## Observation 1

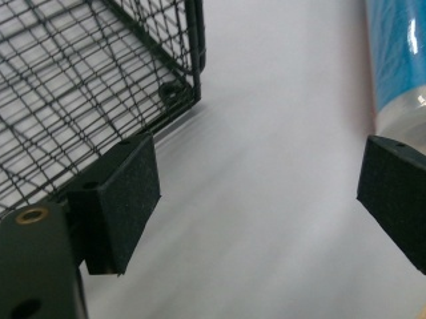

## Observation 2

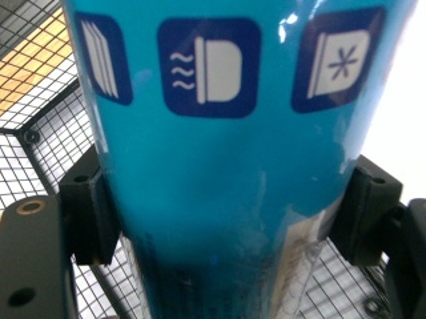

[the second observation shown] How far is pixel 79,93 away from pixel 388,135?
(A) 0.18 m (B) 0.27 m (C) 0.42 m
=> B
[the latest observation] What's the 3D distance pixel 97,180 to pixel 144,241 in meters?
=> 0.02 m
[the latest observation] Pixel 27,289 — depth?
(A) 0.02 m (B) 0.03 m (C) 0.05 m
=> C
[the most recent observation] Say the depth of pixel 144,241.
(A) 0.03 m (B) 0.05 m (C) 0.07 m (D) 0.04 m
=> C
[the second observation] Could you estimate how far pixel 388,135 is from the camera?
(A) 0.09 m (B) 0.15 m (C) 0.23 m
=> C
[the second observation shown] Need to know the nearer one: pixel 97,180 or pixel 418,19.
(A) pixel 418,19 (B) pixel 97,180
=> B
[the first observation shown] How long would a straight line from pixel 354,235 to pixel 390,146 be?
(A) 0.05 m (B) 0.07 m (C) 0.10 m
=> B
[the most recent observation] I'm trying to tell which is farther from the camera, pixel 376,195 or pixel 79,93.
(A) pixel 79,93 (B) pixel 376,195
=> A
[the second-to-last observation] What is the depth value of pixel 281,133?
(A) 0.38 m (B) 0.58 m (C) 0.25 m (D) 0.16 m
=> D
